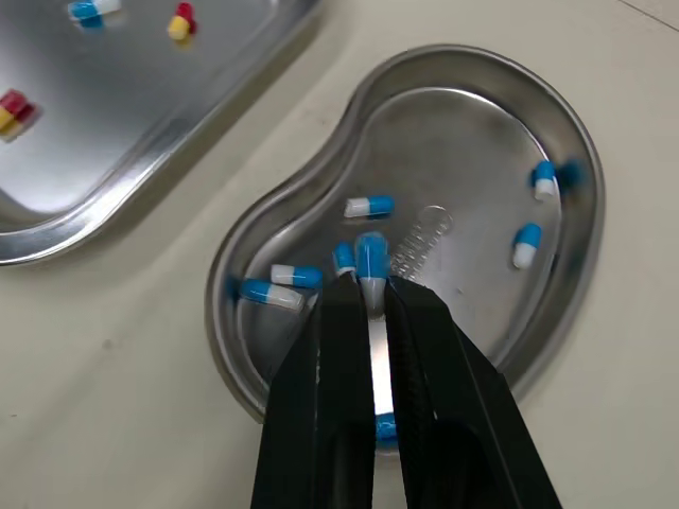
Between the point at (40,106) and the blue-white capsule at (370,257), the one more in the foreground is the blue-white capsule at (370,257).
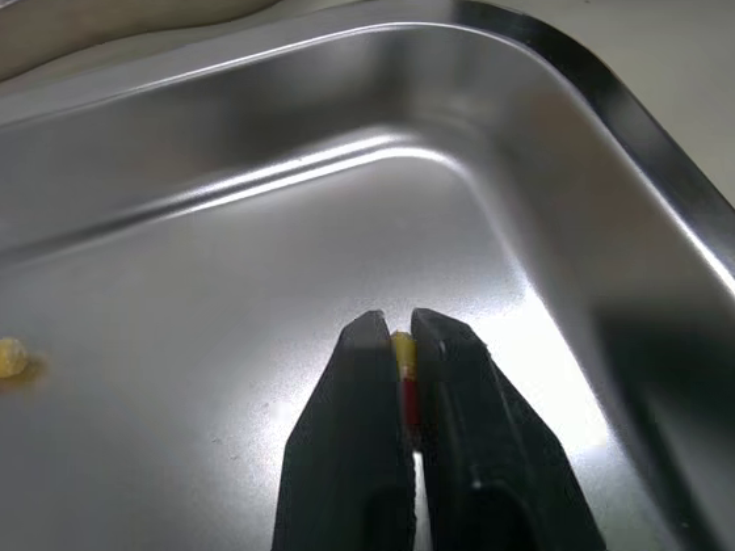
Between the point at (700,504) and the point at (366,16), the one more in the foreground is the point at (700,504).
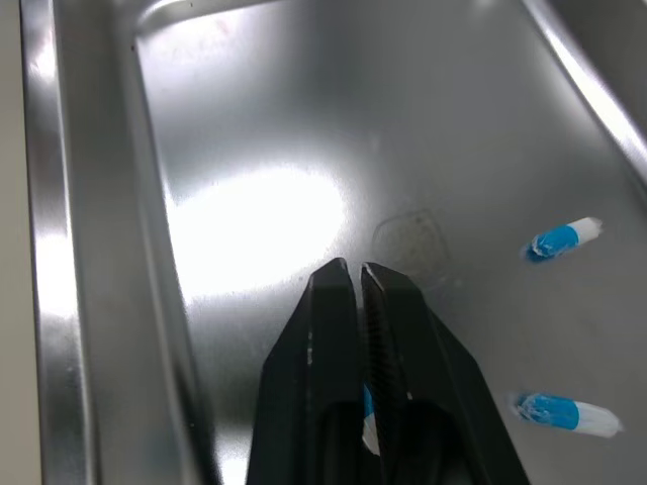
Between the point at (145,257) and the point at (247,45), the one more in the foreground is the point at (145,257).
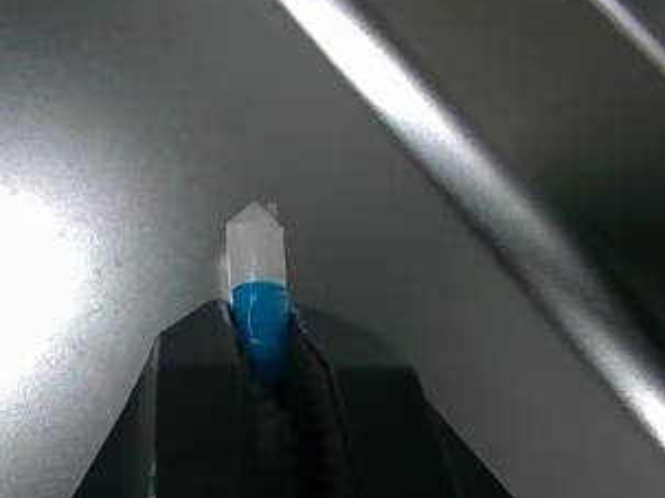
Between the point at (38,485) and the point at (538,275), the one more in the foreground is the point at (38,485).
